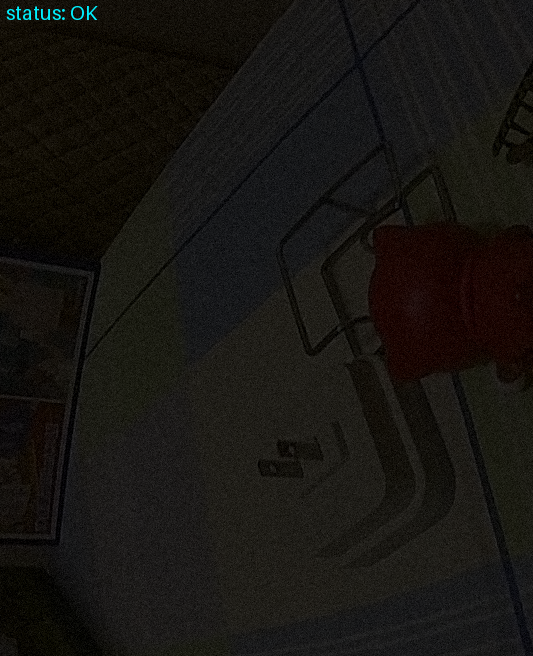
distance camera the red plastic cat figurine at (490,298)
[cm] The depth at the red plastic cat figurine at (490,298) is 19.5 centimeters.
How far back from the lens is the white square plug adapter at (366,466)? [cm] The camera sees the white square plug adapter at (366,466) at a depth of 23.2 centimeters.
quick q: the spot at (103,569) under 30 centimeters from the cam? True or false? false
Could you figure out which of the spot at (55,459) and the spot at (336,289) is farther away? Out of the spot at (55,459) and the spot at (336,289), the one further from the camera is the spot at (55,459).
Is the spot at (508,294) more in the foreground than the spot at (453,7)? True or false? true
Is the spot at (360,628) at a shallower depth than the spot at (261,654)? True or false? true
